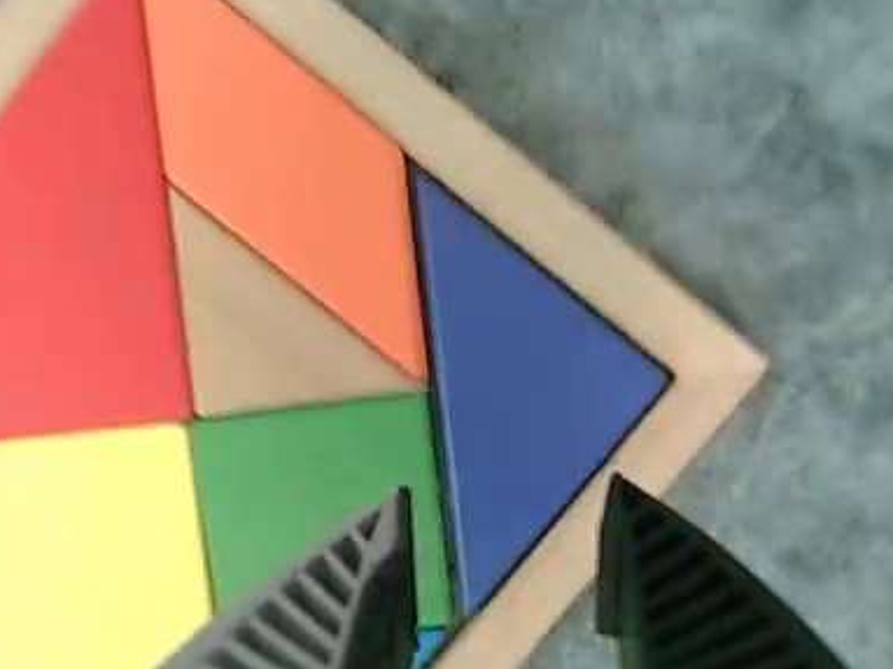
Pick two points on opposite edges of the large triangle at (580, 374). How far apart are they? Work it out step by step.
Physical size ≈ 3.1 cm
Endpoints: (440, 391), (658, 366)
Size in pixels = √((658 − 440)² + (391 − 366)²) = 219 px
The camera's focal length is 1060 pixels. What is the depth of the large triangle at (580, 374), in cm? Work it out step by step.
Depth = focal length × physical size ÷ size in pixels = 1060 × 3.1 ÷ 219 = 15.0 cm
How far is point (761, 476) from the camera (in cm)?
14.7
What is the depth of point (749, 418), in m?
0.14
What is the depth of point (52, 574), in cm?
15.2
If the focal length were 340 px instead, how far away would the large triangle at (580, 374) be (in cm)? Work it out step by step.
Depth = focal length × physical size ÷ size in pixels = 340 × 3.1 ÷ 219 = 4.8 cm
